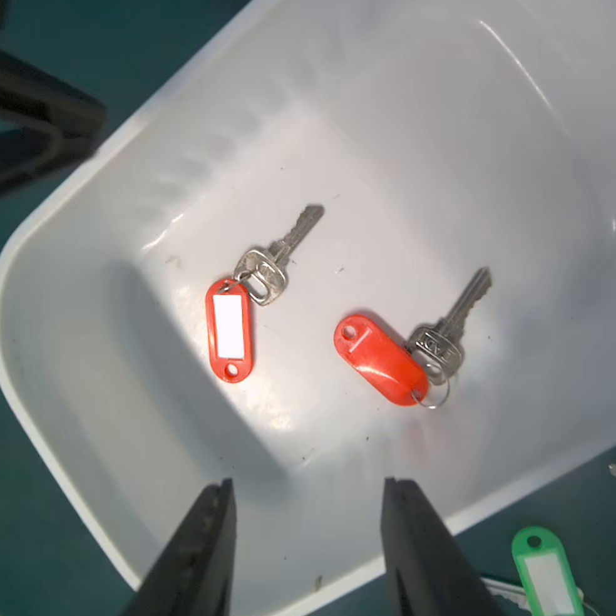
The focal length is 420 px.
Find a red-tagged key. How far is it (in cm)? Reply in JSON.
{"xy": [382, 360], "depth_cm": 19.1}
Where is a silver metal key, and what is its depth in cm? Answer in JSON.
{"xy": [260, 266], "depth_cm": 20.0}
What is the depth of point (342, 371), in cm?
20.0
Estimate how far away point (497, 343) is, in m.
0.184
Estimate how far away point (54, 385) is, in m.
0.165
